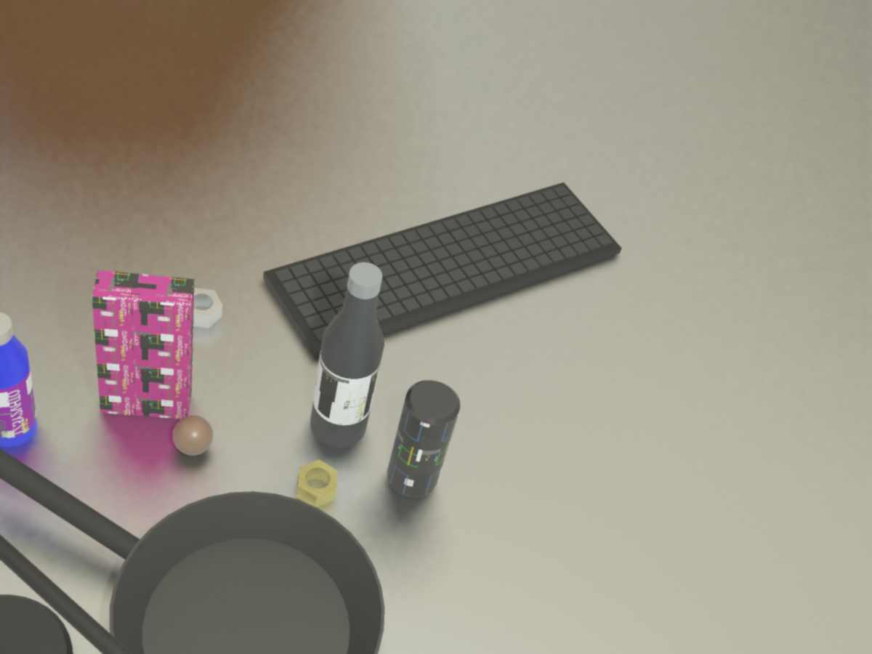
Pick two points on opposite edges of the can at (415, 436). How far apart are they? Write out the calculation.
Real size ≈ 5.1 cm
Endpoints: (397, 432), (448, 445)
Apparent size = √((448 - 397)² + (445 - 432)²) = 53 px
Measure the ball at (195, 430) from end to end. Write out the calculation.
Real size ≈ 3.9 cm
Endpoints: (184, 453), (202, 417)
Apparent size = √((202 - 184)² + (453 - 417)²) = 40 px
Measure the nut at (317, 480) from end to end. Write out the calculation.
Real size ≈ 4.7 cm
Endpoints: (315, 506), (319, 460)
Apparent size = √((319 - 315)² + (506 - 460)²) = 46 px
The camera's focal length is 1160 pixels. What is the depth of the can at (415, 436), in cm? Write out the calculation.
Distance = focal length × real size / apparent size = 1160 × 5.1 / 53 = 111.6 cm
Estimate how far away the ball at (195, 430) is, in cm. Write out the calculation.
Distance = focal length × real size / apparent size = 1160 × 3.9 / 40 = 113.1 cm
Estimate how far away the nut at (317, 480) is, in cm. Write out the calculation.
Distance = focal length × real size / apparent size = 1160 × 4.7 / 46 = 118.5 cm
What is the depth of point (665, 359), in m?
1.371
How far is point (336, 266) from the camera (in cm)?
135.8
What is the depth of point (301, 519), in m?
1.109
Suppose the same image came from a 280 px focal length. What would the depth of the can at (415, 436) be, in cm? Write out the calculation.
Distance = focal length × real size / apparent size = 280 × 5.1 / 53 = 26.9 cm
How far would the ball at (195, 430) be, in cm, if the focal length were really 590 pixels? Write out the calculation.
Distance = focal length × real size / apparent size = 590 × 3.9 / 40 = 57.5 cm
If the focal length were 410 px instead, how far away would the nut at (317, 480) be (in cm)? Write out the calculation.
Distance = focal length × real size / apparent size = 410 × 4.7 / 46 = 41.9 cm
